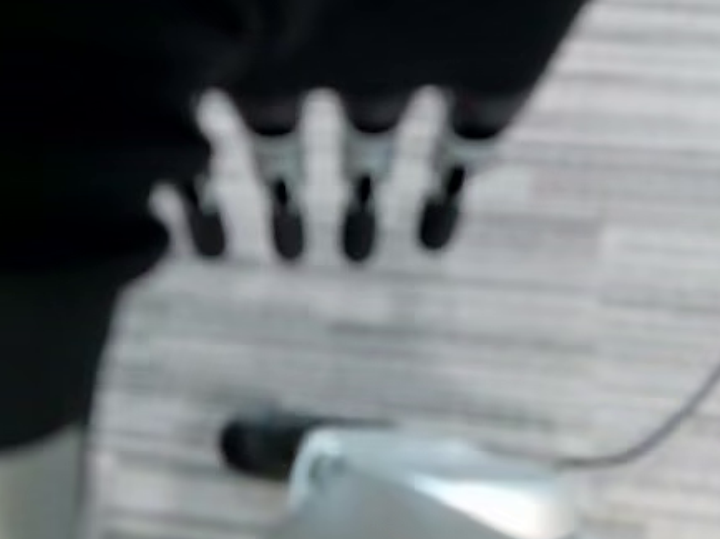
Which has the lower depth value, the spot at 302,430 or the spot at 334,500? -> The spot at 334,500.
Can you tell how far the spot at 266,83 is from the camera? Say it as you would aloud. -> Ten centimetres.
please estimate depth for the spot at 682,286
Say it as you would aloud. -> Fifty-five centimetres.
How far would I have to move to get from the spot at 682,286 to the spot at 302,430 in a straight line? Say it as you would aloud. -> Forty-one centimetres.
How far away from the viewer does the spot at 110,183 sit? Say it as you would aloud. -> Seven centimetres.
